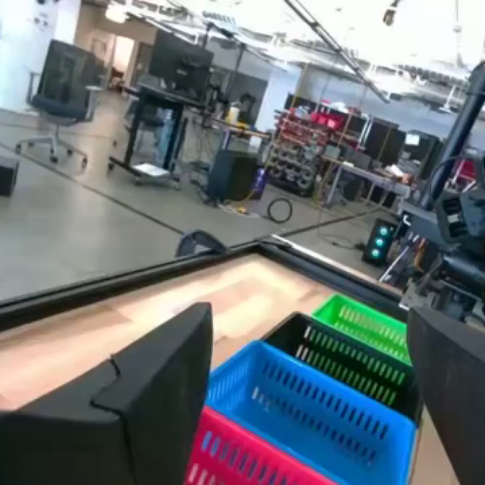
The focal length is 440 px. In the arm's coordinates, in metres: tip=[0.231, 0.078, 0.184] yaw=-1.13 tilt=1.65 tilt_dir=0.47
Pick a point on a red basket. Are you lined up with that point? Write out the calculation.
Red basket: at (233, 458)
Where the gripper would land if lowered straight down: below the picture
Gap right in the picture ≈ 0.016 m
Gap up in the picture ≈ 0.128 m
Picture right, in the arm's axes = (cos(yaw), sin(yaw)) = (cos(-1.13), sin(-1.13)) = (0.427, -0.904)
Picture up, in the arm's axes = (-sin(yaw), cos(yaw)) = (0.904, 0.427)
Move = gap right * picture right + gap up * picture up = 0.016 * (0.427, -0.904) + 0.128 * (0.904, 0.427) = (0.123, 0.040) m
Target = tip + move = (0.231, 0.078) + (0.123, 0.040) = (0.354, 0.118) m
Length of the move = sqrt(0.123^2 + 0.040^2) = 0.129 m
Lined up (within 0.02 m)? 0.129 >= 0.02, so no
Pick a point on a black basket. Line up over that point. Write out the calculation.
Black basket: at (324, 348)
Where the gripper would land if lowered straight down: below the picture
Gap right in the picture ≈ 0.101 m
Gap up in the picture ≈ 0.324 m
Picture right, in the arm's axes = (cos(yaw), sin(yaw)) = (cos(-1.13), sin(-1.13)) = (0.427, -0.904)
Picture up, in the arm's axes = (-sin(yaw), cos(yaw)) = (0.904, 0.427)
Move = gap right * picture right + gap up * picture up = 0.101 * (0.427, -0.904) + 0.324 * (0.904, 0.427) = (0.336, 0.047) m
Target = tip + move = (0.231, 0.078) + (0.336, 0.047) = (0.567, 0.125) m
Length of the move = sqrt(0.336^2 + 0.047^2) = 0.339 m
Already lined up (within 0.02 m)? 0.339 >= 0.02, so no
